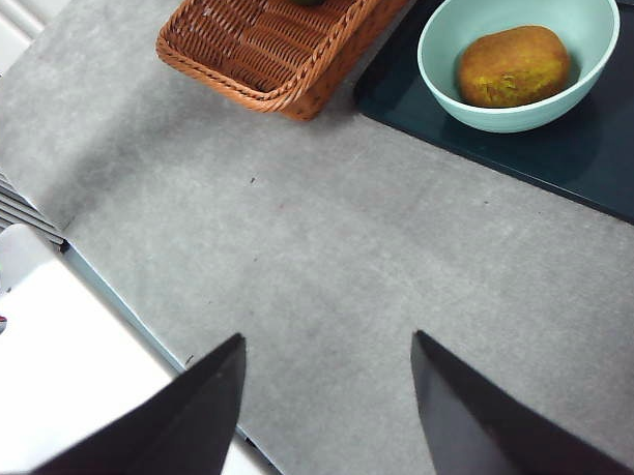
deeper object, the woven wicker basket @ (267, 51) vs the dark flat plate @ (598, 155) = woven wicker basket
